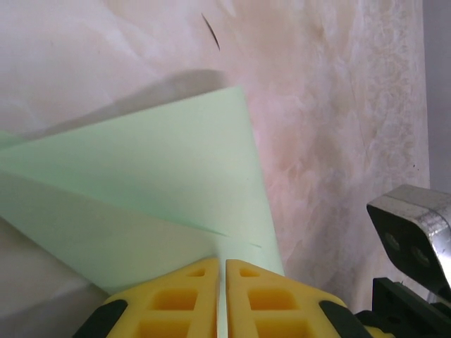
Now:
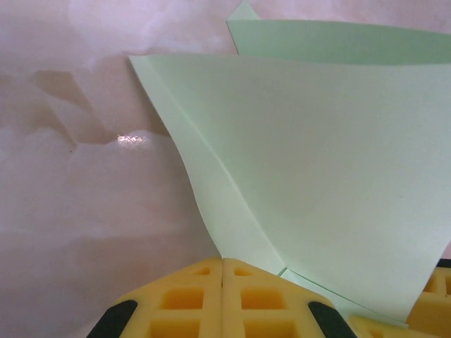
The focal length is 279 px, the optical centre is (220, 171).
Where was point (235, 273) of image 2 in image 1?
on the gripper
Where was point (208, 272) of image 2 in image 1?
on the gripper
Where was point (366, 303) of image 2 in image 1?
out of view
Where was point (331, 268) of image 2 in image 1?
out of view
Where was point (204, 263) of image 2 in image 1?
on the gripper
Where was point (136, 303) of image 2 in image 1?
on the gripper
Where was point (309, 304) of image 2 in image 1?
on the gripper
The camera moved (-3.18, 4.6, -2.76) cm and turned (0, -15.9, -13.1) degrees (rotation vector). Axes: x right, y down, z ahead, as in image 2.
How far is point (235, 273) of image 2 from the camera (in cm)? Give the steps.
Same point in image 1: it moves with the camera, so can't triangulate
Depth by eye ≈ 8.0 cm
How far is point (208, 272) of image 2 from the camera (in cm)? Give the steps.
Same point in image 1: it moves with the camera, so can't triangulate
Depth by eye ≈ 8.1 cm
